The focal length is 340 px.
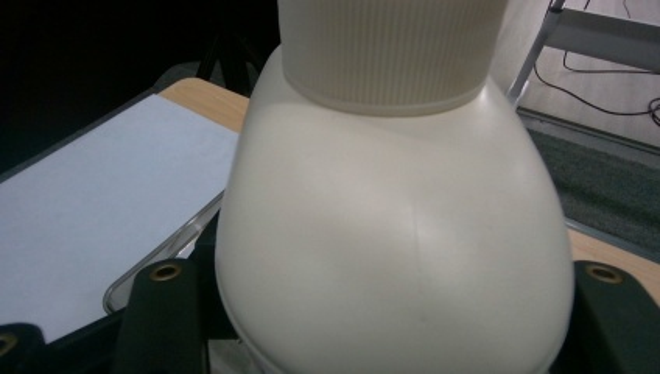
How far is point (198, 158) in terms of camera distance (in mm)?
365

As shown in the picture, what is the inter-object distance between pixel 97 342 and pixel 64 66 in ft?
4.684

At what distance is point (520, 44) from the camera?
167.6 cm

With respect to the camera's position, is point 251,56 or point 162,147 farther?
point 251,56

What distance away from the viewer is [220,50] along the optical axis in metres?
1.339

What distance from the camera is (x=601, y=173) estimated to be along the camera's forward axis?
119.5cm

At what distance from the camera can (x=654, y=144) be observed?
1.285 metres

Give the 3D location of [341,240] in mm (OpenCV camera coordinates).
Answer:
(2, 10, 60)

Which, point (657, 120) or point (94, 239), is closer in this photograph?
point (94, 239)

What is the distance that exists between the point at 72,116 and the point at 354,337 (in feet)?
4.974

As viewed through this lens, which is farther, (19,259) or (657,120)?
(657,120)

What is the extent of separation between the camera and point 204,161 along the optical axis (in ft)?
1.190

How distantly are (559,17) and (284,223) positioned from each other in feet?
5.074

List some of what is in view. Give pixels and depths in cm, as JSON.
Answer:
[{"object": "cream pump bottle", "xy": [389, 234], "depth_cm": 6.0}]

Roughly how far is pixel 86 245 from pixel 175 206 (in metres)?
0.079

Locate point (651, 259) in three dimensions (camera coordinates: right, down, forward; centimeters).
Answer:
(94.8, 21.5, 99.1)

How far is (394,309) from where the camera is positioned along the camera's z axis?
0.057m

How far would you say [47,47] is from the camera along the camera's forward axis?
108.2 cm
